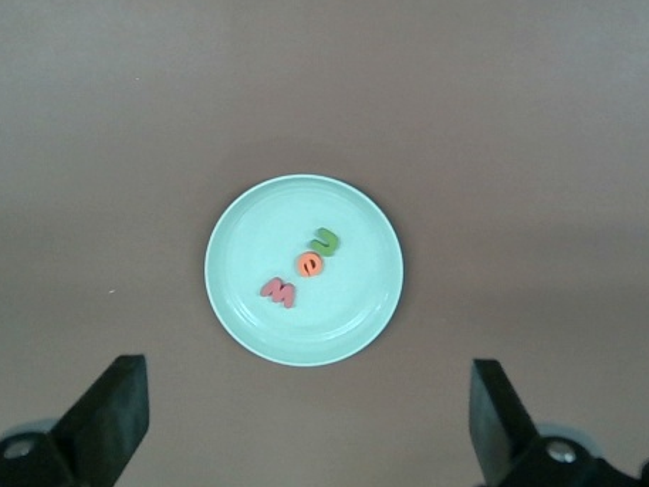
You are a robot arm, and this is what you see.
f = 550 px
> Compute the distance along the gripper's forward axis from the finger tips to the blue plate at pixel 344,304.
~39.9 cm
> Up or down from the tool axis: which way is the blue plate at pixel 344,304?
down
